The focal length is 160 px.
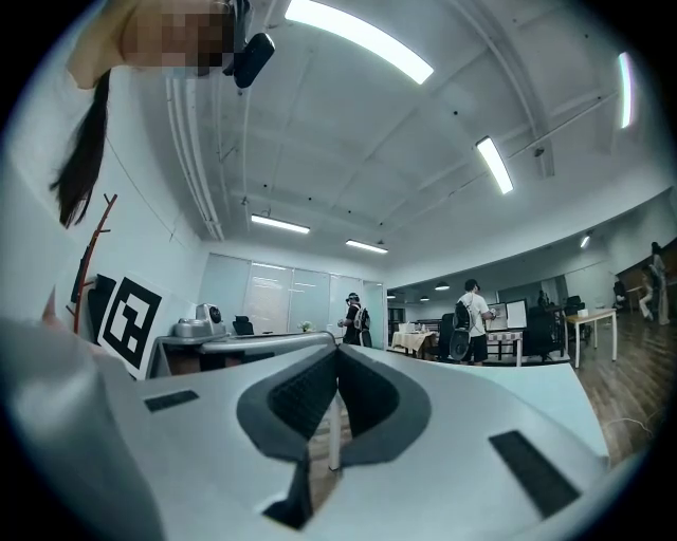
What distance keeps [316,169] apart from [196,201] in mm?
2196

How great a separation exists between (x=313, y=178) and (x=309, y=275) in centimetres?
243.5

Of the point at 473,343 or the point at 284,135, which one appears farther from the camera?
the point at 284,135

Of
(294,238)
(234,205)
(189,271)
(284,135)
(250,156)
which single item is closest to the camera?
(284,135)

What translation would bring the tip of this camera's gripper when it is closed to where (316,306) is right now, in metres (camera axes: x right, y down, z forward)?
(-0.529, 0.971, 4.049)

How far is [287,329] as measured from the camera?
144.21 inches

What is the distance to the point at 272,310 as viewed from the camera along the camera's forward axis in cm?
362.3

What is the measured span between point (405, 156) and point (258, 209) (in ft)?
11.22

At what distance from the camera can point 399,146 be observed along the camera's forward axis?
2.16 metres

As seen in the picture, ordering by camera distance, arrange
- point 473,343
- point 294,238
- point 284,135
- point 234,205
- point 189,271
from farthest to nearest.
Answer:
point 294,238 → point 234,205 → point 189,271 → point 284,135 → point 473,343

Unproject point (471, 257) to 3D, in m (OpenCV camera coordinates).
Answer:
(3.046, -0.257, 2.986)

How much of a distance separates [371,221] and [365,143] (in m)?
2.26

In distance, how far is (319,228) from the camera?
4.42 meters

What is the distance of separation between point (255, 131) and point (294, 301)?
365.3cm

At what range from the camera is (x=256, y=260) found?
3.72m

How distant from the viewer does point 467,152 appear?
6.257ft

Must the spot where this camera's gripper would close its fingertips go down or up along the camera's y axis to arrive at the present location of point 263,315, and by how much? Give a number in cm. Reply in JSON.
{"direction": "down", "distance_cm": 105.7}

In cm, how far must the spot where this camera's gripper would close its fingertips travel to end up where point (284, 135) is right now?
304.8

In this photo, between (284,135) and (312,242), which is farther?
(312,242)

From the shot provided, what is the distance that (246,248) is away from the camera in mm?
3669

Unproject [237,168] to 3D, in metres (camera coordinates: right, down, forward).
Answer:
(-1.970, -1.988, 2.552)

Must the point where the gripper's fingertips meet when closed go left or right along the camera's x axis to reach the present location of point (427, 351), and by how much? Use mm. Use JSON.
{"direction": "right", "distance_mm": 1836}

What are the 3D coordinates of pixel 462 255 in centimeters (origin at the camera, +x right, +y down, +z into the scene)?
(296.5, -31.7, 318.2)

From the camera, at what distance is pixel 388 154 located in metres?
2.35

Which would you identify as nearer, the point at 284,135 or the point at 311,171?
the point at 284,135

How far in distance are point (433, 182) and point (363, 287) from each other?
347.4 centimetres

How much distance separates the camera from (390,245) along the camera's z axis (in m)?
5.30
